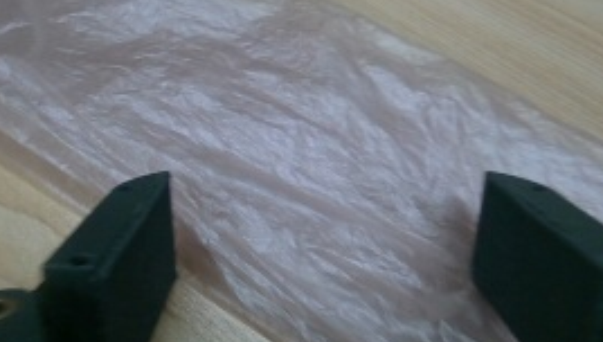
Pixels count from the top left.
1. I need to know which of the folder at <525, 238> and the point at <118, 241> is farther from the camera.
The camera can't see the folder from here.
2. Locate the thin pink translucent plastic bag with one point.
<293, 165>
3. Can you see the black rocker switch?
no
